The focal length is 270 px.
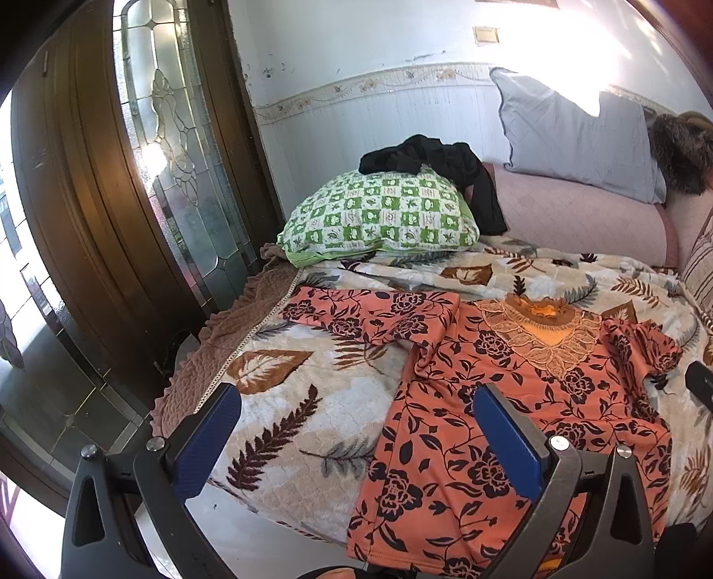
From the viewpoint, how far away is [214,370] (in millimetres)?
487

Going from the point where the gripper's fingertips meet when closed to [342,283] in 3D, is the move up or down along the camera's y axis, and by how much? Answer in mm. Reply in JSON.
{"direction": "up", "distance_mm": 90}

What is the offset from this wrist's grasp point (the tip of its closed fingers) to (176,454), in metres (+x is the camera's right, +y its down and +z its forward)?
(-0.053, 0.010, -0.070)

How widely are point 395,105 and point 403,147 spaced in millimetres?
316

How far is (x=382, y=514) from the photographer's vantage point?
0.855 ft

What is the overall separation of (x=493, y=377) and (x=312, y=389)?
0.946 feet

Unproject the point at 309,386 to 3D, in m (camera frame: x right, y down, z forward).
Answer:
(-0.075, 0.133, 0.432)

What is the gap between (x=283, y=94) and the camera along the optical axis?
0.92 meters

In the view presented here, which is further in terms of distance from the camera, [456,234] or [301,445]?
[456,234]

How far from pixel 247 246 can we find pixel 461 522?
118.1cm

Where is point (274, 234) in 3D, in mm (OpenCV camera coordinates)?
(-381, -339, 1235)

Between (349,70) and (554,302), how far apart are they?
1.06 m

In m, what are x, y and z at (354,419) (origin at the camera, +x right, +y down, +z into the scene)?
(0.000, 0.165, 0.372)

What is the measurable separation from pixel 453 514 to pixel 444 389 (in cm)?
18.8

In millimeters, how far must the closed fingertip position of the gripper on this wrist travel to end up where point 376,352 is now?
350

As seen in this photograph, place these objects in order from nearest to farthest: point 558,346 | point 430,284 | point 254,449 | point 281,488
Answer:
point 281,488
point 254,449
point 558,346
point 430,284

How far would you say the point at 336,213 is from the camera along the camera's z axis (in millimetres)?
658

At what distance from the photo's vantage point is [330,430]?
14.32 inches

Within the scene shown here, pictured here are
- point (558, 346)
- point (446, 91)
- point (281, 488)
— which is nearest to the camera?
point (281, 488)

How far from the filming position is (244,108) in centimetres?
90.0

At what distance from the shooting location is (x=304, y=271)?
738 millimetres

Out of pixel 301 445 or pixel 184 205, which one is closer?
pixel 301 445

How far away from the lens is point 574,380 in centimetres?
32.9

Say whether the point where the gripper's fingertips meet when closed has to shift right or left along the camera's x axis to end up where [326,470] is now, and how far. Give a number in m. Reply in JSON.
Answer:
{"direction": "left", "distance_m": 0.037}

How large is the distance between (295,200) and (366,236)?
2.484 feet

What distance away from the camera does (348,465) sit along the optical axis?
318 mm

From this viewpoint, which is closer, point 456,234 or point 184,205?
point 456,234
